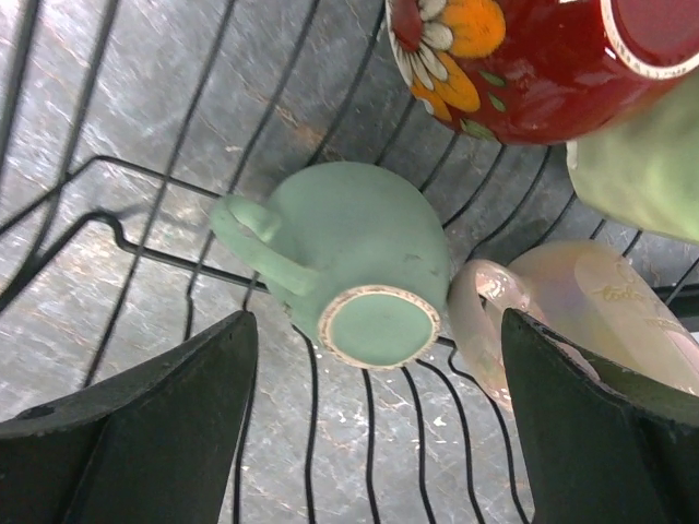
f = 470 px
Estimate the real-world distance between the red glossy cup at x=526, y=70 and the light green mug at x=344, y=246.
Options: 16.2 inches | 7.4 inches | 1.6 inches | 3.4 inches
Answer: 3.4 inches
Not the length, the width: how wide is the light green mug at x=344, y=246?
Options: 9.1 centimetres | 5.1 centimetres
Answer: 9.1 centimetres
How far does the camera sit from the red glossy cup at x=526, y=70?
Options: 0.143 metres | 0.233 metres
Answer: 0.143 metres
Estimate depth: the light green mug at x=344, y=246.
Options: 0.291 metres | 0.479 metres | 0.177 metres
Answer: 0.177 metres
